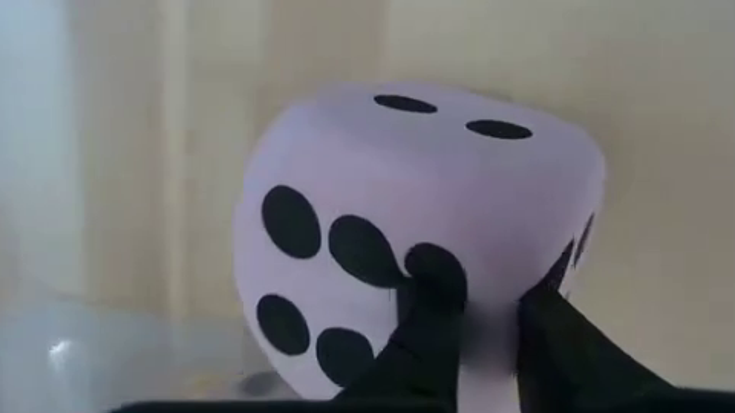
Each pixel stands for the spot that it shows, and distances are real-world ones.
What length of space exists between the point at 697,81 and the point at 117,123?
0.226 m

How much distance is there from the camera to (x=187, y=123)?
0.213m

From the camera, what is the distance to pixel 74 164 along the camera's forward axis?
23.8 centimetres

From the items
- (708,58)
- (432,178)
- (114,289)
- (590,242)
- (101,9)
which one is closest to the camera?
(432,178)

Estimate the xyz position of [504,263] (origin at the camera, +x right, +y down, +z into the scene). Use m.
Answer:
(0.029, 0.012, 0.103)

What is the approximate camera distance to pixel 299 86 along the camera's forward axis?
0.194 meters

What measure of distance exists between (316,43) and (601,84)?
0.103m

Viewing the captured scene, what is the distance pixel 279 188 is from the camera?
0.127 m

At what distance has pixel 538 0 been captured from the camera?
0.159 metres

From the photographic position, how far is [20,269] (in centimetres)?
26.7

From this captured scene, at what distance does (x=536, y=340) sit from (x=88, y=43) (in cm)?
22.1

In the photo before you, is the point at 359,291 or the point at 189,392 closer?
the point at 359,291

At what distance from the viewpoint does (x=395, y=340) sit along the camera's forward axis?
7.5 centimetres

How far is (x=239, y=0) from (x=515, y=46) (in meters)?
0.104

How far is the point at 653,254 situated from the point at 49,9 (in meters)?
0.259

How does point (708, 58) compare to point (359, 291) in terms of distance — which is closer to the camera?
point (359, 291)

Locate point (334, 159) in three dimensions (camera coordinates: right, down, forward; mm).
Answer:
(-7, -11, 117)

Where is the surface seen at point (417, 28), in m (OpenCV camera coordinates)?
(0.018, -0.063, 0.174)

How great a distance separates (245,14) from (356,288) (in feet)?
0.405

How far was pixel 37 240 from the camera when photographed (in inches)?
10.17

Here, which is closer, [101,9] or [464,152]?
[464,152]

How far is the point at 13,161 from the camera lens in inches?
9.79

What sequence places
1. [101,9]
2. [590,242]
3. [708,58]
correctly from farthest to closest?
[101,9] → [590,242] → [708,58]
